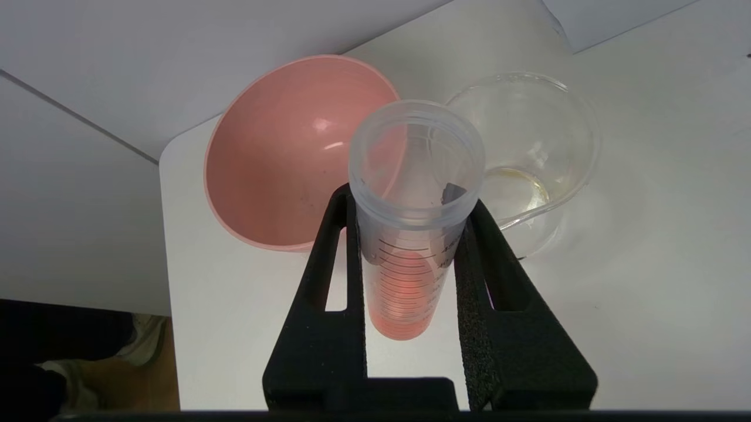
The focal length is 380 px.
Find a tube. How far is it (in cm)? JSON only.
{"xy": [404, 293], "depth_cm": 12.5}
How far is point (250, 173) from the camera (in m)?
0.31
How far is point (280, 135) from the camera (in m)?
0.32
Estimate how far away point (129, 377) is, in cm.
117.3
